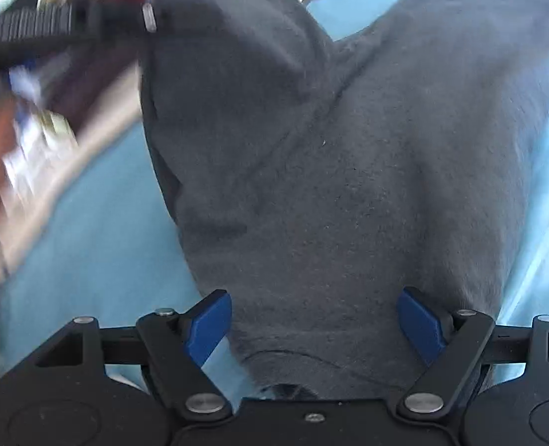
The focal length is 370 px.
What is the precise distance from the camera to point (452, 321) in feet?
0.299

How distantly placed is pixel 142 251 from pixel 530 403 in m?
0.267

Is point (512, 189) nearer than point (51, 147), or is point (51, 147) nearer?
point (512, 189)

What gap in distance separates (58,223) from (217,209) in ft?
0.802

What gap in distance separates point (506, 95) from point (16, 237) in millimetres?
502

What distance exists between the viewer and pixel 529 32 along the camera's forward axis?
25.2cm

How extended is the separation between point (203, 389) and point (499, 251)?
135 mm

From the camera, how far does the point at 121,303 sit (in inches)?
9.75

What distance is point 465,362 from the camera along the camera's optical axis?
0.215 ft

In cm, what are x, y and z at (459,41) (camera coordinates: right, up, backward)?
(15.9, 16.0, -26.6)

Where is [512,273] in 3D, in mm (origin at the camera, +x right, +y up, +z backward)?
(113, -25, -149)

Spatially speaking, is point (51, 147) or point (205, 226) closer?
point (205, 226)

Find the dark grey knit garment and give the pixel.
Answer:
(344, 165)

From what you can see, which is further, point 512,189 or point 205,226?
point 205,226

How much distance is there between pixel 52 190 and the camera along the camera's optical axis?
0.397 metres

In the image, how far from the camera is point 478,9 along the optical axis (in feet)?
0.990

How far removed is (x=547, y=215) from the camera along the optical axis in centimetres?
15.8

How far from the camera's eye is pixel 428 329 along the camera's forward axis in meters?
0.096
